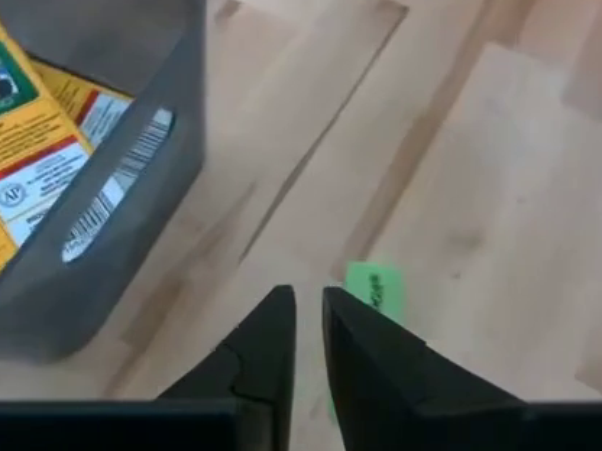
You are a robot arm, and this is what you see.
Input: Do you think the spot at column 439, row 133 or the spot at column 217, row 360 is closer to the camera?
Output: spot at column 217, row 360
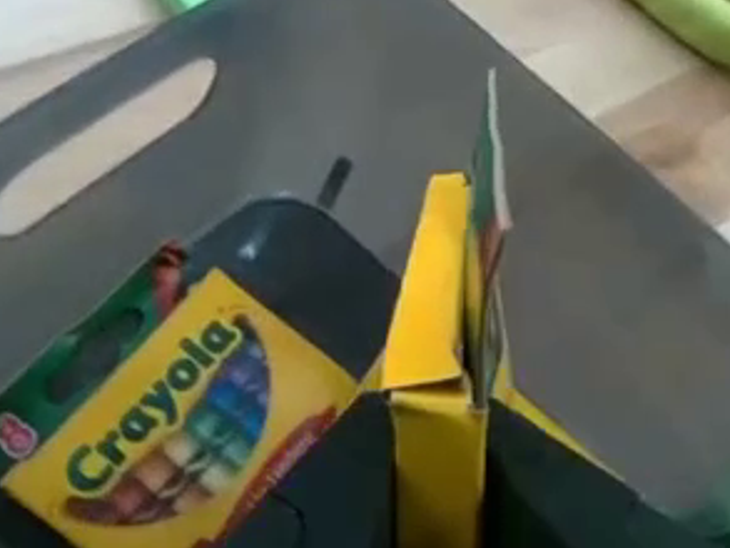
Input: Do you think the spot at column 631, row 31 or the spot at column 394, row 486 is closer to the camera?
Output: spot at column 394, row 486
